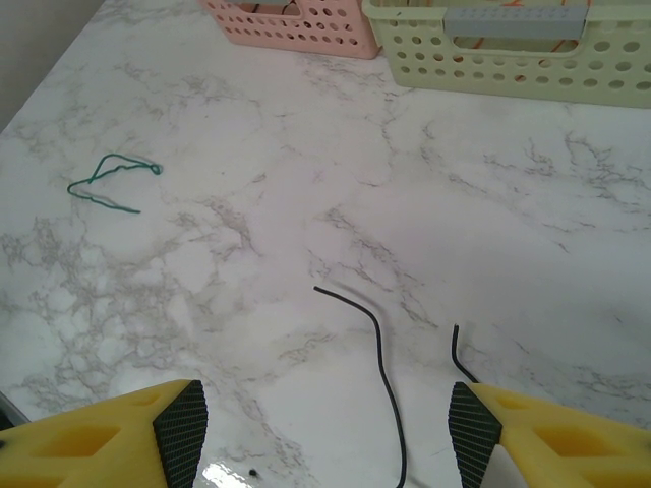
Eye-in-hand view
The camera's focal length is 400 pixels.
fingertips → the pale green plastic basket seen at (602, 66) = 27.7 cm.
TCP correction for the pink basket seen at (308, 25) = 1.9 cm to the left, 9.6 cm up.
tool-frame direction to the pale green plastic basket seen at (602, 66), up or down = Up.
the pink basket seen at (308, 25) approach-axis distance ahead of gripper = 35.7 cm.
